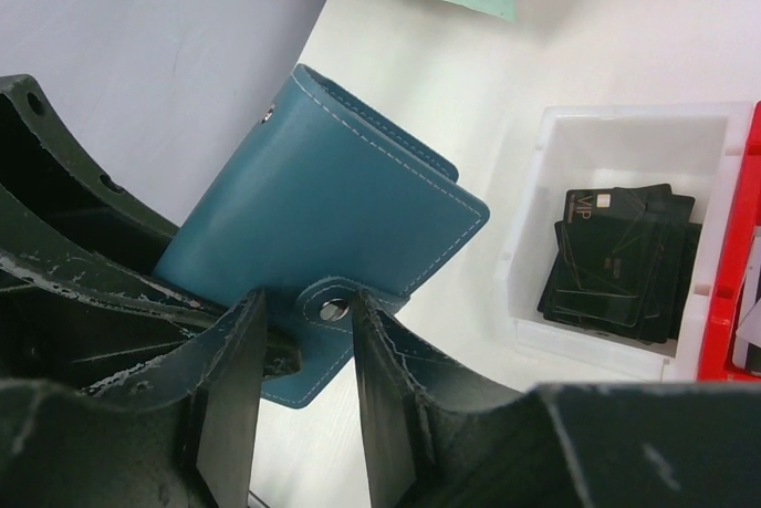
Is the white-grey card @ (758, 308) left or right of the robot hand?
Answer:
Right.
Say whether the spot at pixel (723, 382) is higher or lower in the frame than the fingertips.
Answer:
Lower.
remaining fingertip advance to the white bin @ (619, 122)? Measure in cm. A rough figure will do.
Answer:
20 cm.
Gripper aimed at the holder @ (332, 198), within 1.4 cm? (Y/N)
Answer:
N.
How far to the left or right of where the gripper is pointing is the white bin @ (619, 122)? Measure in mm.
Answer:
Right by 219 mm.
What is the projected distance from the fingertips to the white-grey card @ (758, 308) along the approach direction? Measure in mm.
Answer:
72 mm.
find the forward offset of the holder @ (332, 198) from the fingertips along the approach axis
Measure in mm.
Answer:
11 mm.
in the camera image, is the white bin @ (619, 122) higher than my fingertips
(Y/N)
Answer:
Y.
